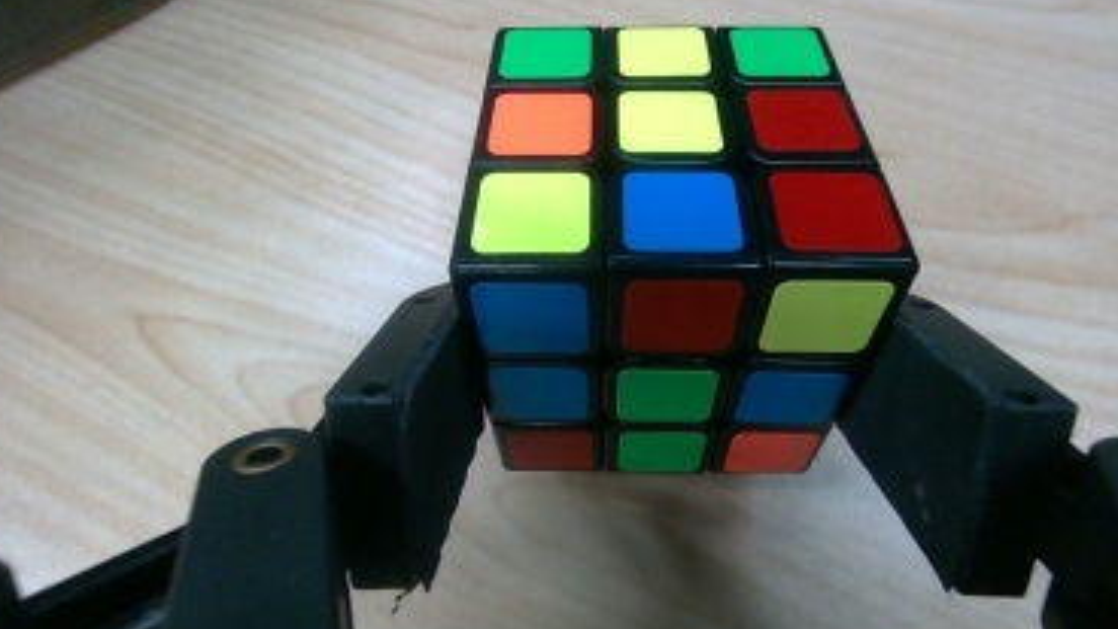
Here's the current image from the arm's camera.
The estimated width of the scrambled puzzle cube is 5.0cm.
